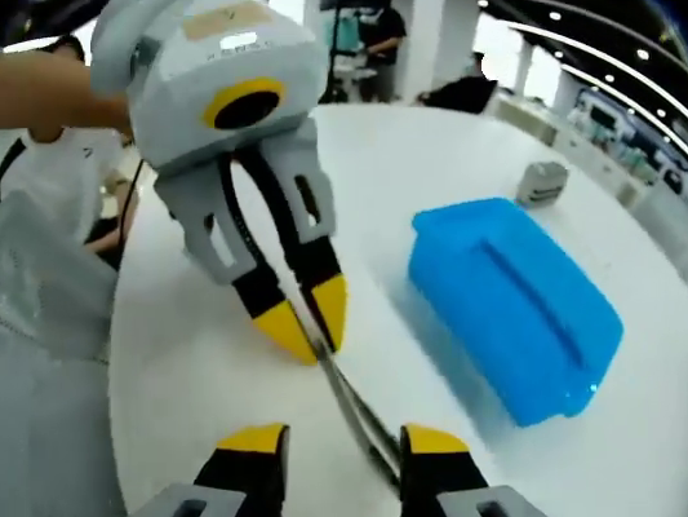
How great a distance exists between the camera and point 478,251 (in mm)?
245

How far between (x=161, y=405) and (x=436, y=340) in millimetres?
194

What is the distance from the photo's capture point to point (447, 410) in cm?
14.0

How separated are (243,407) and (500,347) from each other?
0.524 feet

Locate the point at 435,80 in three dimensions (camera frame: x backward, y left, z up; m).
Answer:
(-2.655, -1.091, 2.187)

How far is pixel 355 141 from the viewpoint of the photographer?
438 mm

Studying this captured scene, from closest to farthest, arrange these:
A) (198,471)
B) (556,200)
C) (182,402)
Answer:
1. (198,471)
2. (182,402)
3. (556,200)

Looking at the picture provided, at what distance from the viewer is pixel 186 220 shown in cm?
11.4

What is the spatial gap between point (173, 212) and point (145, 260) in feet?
0.531

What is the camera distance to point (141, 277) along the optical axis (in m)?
0.203

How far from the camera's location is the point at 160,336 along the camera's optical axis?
0.164m

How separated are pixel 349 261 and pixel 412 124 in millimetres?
482

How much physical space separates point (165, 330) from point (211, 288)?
0.164ft

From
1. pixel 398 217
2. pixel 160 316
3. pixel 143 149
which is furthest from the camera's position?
pixel 398 217

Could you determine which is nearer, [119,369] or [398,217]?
[119,369]

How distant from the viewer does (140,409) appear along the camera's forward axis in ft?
0.399

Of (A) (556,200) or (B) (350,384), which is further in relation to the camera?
(A) (556,200)

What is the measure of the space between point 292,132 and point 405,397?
16.2 centimetres

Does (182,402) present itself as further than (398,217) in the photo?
No

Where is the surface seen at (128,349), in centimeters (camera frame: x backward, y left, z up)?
(-15.1, 16.6, -6.4)

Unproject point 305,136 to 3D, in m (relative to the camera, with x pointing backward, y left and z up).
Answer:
(-0.128, 0.019, 0.063)

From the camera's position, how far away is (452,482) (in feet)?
0.176

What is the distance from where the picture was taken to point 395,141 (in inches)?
17.86
